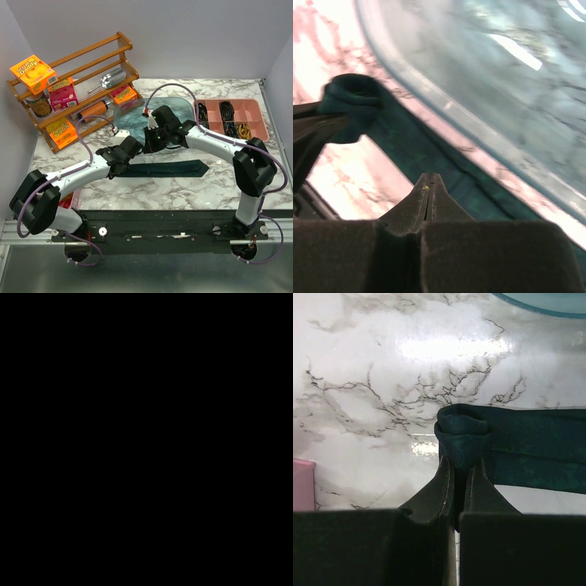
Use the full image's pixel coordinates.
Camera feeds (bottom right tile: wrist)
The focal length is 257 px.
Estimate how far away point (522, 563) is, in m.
0.030
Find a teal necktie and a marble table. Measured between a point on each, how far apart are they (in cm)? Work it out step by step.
Teal necktie: at (572, 450), depth ≈ 17.7 cm
Marble table: at (363, 370), depth ≈ 19.7 cm
Offset across the image ≈ 16.6 cm
Depth offset = 19.7 − 17.7 = 2.0 cm
Total distance = √(offset across the image² + depth offset²) = √(16.6² + 2.0²) = 16.7 cm
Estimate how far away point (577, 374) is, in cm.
17.6
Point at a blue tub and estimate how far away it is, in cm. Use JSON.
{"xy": [579, 301], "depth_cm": 16.5}
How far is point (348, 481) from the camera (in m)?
0.223
